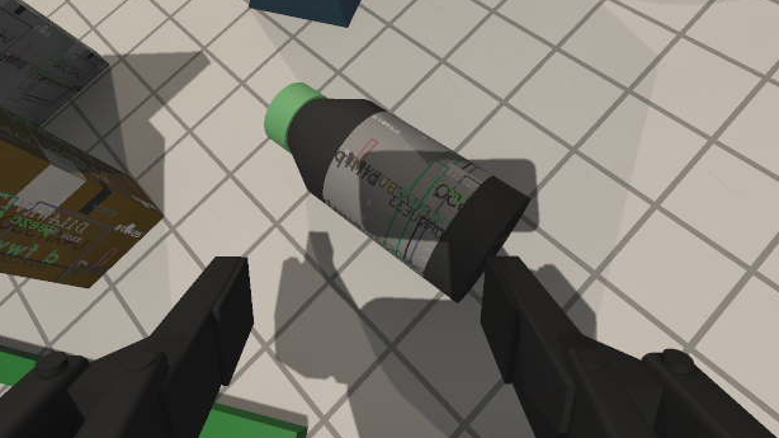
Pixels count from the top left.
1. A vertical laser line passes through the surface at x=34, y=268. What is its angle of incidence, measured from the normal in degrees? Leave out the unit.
90
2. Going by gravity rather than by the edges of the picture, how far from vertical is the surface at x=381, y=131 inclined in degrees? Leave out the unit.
67
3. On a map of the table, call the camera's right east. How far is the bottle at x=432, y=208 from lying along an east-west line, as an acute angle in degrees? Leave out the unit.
38
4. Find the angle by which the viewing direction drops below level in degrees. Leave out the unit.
71
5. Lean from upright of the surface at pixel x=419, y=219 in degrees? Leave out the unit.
64
